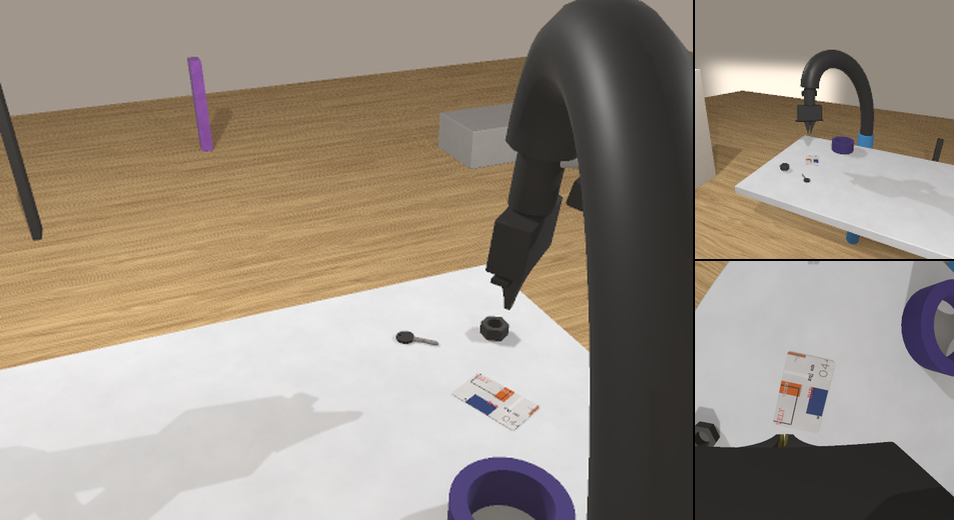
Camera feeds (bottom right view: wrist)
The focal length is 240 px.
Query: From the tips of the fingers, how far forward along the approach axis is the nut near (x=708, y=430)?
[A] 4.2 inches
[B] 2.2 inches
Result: [A]
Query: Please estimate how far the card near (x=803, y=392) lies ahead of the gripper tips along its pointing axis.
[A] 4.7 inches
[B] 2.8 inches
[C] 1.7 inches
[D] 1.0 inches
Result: [A]
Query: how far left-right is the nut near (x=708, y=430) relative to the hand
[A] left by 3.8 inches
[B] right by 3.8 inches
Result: [A]
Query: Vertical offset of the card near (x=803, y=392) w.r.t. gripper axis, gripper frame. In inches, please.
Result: Up by 0.5 inches.
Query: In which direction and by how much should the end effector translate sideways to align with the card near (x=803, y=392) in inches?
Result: Right by 0.6 inches.
